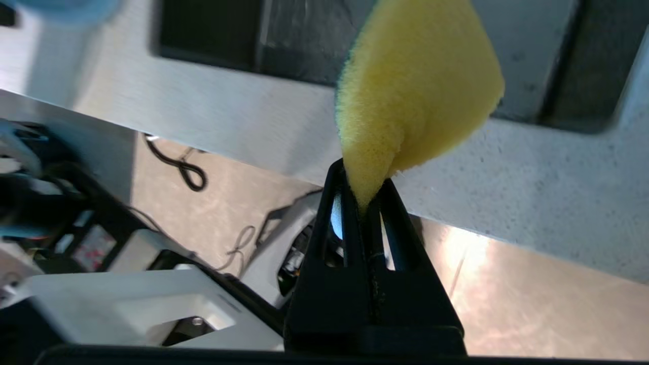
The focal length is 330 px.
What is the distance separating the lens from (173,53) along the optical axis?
1.430ft

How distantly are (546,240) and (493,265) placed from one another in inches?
36.05

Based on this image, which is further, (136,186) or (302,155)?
(136,186)

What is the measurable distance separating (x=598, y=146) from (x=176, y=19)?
0.478 m

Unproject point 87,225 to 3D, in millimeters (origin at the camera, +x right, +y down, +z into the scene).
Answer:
(-370, 66, 506)

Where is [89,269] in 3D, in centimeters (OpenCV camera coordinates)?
(-35.4, 13.1, 48.9)

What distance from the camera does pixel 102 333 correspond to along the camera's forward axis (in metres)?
0.237

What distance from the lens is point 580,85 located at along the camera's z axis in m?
0.346

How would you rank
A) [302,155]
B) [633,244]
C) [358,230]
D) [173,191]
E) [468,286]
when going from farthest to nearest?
[173,191] → [468,286] → [302,155] → [633,244] → [358,230]

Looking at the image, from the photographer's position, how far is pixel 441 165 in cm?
29.8

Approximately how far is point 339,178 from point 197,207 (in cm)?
158.6

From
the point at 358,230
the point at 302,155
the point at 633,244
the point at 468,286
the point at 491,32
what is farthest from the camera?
the point at 468,286

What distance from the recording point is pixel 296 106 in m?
0.348

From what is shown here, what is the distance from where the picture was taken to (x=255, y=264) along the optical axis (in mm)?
1159

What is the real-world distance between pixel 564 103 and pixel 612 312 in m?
0.939

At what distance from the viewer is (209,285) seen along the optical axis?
44.5cm

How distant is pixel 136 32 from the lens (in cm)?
43.6

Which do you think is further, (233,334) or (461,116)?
(233,334)

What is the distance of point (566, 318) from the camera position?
1010mm

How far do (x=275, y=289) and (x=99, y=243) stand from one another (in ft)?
2.363

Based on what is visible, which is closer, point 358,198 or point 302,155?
point 358,198

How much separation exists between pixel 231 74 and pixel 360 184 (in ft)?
1.059

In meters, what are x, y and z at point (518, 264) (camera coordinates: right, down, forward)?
(0.619, 0.261, 1.048)
